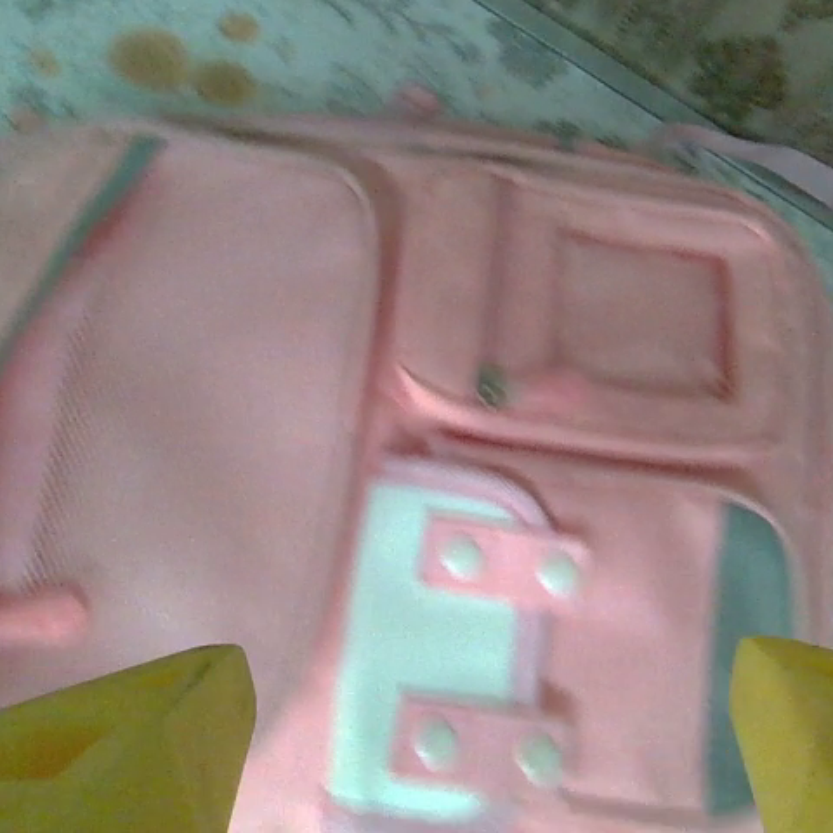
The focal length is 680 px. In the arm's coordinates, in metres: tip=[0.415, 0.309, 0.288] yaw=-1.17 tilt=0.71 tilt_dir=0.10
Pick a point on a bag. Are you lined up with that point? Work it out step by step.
Bag: at (446, 417)
Spot straight below the gripper: (387, 620)
Error right in the image ≈ 0.020 m
Error up in the image ≈ 0.068 m
Image right, in the arm's axes = (cos(yaw), sin(yaw)) = (cos(-1.17), sin(-1.17)) = (0.390, -0.921)
Image up, in the arm's axes = (-sin(yaw), cos(yaw)) = (0.921, 0.390)
Move = error right * image right + error up * image up = 0.020 * (0.390, -0.921) + 0.068 * (0.921, 0.390) = (0.070, 0.008) m
Target = tip + move = (0.415, 0.309) + (0.070, 0.008) = (0.485, 0.317) m
Length of the move = sqrt(0.070^2 + 0.008^2) = 0.070 m
Lined up (within 0.02 m)? 0.070 >= 0.02, so no
